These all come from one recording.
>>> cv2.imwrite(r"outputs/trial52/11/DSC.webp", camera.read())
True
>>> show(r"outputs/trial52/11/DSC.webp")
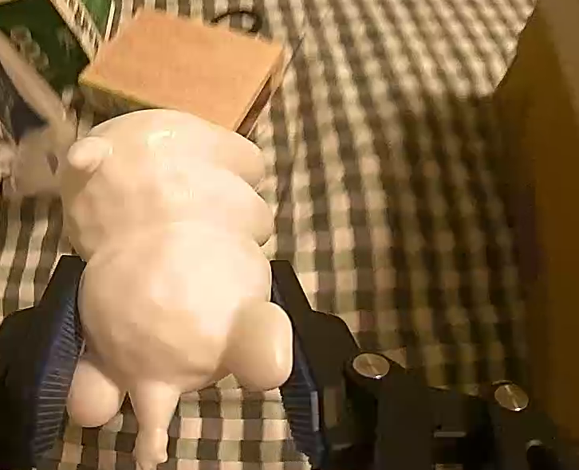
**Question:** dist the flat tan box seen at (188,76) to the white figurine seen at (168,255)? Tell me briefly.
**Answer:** roughly 0.19 m

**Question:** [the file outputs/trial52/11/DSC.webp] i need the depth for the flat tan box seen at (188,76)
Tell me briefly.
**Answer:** 0.26 m.

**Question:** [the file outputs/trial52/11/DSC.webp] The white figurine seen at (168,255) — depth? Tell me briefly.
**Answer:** Approximately 0.10 m.

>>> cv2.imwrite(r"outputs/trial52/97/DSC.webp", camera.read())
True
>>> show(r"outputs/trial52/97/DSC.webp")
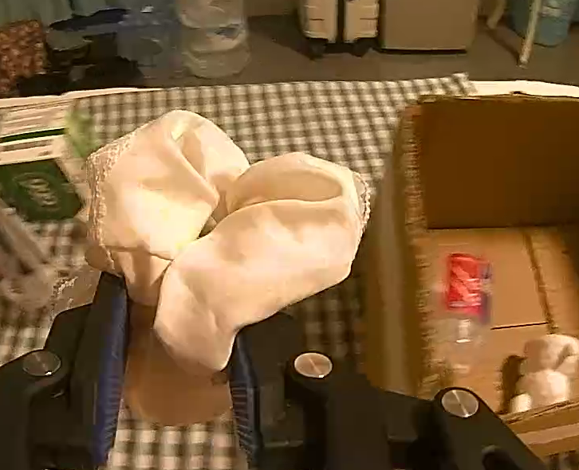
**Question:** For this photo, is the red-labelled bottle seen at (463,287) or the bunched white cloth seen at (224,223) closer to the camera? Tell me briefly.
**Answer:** That's the bunched white cloth.

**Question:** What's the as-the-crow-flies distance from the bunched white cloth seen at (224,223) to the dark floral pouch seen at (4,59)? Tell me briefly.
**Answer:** They're about 1.78 m apart.

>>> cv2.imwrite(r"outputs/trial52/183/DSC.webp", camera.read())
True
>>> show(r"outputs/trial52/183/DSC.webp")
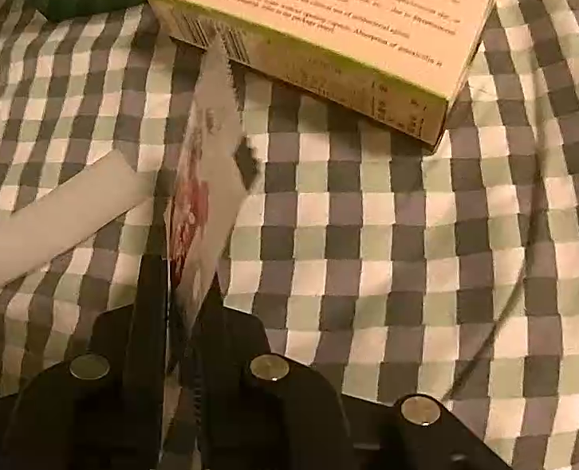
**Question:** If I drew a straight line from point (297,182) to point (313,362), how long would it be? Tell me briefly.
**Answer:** Somewhere around 0.05 m.

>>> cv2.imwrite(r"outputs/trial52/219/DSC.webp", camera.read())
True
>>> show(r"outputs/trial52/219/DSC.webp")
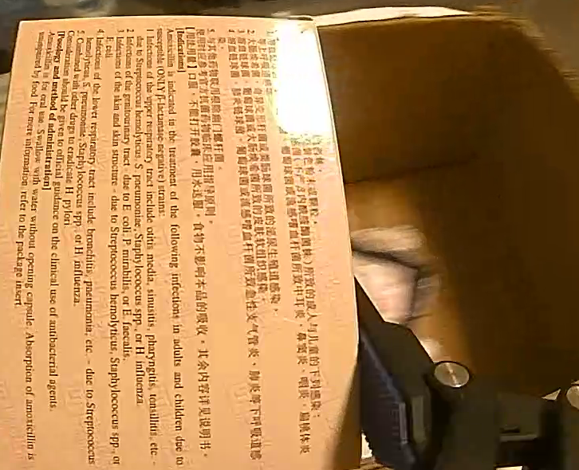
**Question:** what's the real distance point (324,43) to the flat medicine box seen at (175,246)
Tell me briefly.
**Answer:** That's roughly 0.21 m.

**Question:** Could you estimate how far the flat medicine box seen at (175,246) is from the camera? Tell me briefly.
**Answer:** The flat medicine box seen at (175,246) sits about 0.09 m away.

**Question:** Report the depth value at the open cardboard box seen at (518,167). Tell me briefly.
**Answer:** I'd say 0.33 m.

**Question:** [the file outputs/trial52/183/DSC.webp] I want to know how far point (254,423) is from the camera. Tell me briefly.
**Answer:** Close to 0.08 m.

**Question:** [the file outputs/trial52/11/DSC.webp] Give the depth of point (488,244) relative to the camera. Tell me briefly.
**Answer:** Looks like 0.24 m.

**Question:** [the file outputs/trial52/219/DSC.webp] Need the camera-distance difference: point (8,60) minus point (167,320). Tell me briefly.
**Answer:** By about 1.27 m.

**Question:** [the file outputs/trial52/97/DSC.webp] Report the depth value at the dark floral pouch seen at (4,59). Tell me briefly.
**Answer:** 1.45 m, roughly.

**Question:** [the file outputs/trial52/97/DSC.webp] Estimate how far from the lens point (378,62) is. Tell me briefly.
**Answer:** It's roughly 1.72 m from the lens.

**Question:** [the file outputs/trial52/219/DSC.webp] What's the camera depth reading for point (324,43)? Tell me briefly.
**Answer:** Maybe 0.27 m.

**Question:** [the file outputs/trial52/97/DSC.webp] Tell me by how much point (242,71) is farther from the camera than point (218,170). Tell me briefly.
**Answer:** It's 1.55 m farther away.

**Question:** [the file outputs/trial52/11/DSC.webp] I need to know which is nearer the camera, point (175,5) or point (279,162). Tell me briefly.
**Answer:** It looks like point (279,162) is nearer.

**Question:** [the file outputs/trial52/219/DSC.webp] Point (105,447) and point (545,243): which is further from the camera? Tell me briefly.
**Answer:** The farther one is point (545,243).

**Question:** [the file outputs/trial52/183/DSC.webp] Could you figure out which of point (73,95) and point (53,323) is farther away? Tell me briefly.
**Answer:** Point (73,95) is further.

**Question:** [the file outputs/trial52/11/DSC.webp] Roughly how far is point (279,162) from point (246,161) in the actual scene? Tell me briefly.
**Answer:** 0.15 m

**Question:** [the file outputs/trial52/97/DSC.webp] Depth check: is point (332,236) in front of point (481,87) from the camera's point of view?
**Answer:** Yes.

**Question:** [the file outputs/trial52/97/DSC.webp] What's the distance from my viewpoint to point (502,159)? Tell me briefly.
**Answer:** It's 0.37 m away.

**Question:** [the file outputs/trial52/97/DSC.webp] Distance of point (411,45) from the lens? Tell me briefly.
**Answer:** About 1.74 m from the camera.

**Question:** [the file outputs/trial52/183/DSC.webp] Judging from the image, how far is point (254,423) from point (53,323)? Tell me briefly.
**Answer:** I get 0.09 m.

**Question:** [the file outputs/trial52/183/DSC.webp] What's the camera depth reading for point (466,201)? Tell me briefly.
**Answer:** Maybe 0.13 m.

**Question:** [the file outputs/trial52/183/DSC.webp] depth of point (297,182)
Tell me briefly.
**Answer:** 0.14 m.

